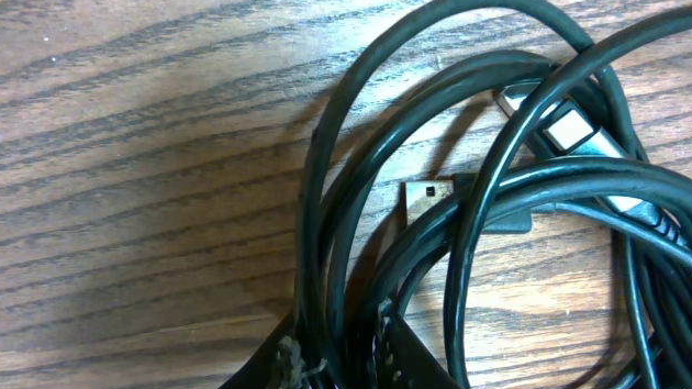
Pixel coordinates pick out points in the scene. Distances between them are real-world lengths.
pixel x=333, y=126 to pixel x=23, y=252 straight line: 8.1 cm.
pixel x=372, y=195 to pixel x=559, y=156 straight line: 4.7 cm.
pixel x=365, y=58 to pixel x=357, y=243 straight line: 4.7 cm.
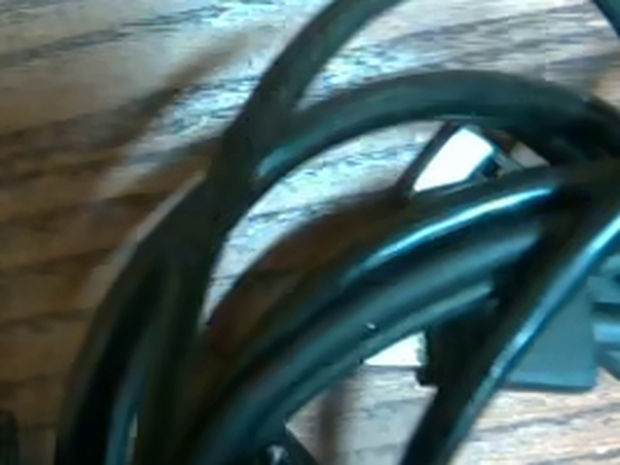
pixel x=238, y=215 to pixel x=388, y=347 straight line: 2.4 cm.
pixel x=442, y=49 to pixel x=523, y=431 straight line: 5.3 cm.
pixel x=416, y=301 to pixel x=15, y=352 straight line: 4.9 cm.
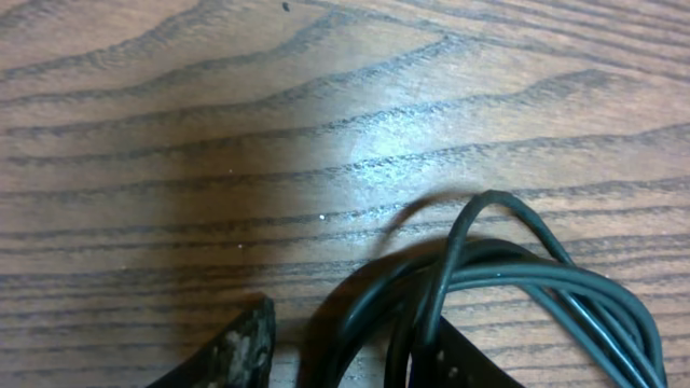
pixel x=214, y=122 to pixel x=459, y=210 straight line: 7.3 cm.
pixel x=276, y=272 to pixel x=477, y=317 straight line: 6.2 cm.
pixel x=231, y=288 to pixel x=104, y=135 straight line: 5.1 cm.
